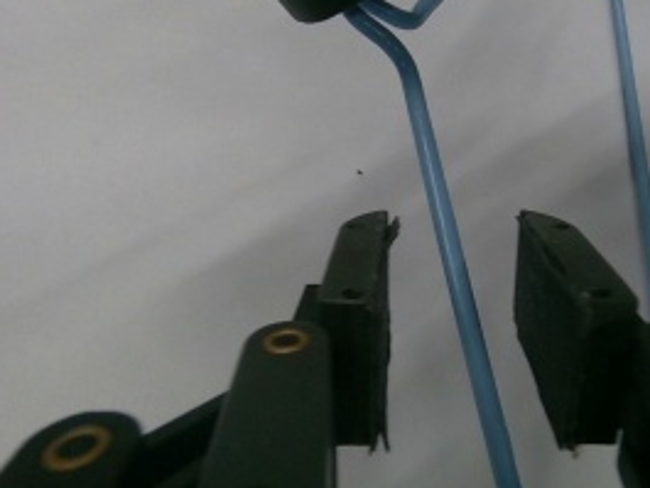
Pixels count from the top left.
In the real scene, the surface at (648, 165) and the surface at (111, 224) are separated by 17.2cm, point to point.
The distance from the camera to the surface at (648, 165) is 16.4cm.
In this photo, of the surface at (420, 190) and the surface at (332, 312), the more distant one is the surface at (420, 190).
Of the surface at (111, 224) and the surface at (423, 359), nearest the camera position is the surface at (423, 359).
